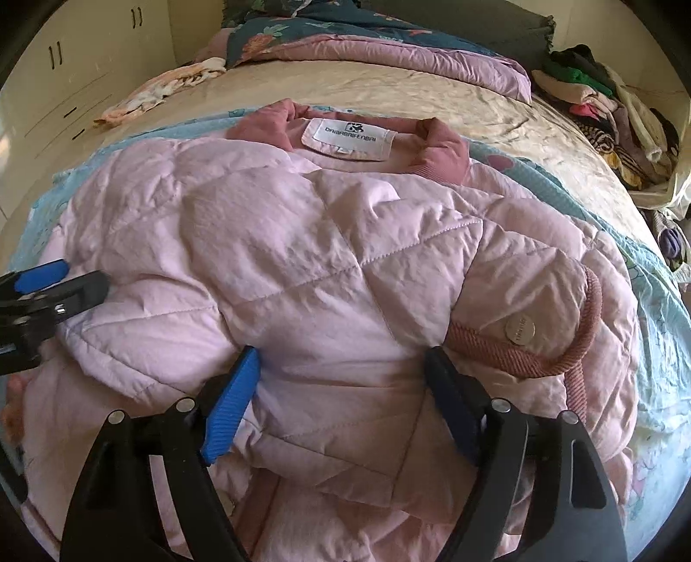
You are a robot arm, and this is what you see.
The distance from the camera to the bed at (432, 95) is 46.0 cm.
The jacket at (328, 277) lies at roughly 9.5 cm from the camera.
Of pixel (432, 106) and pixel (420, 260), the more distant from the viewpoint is pixel (432, 106).
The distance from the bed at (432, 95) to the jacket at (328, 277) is 59.2 cm.
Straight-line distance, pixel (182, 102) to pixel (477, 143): 68.8 cm.
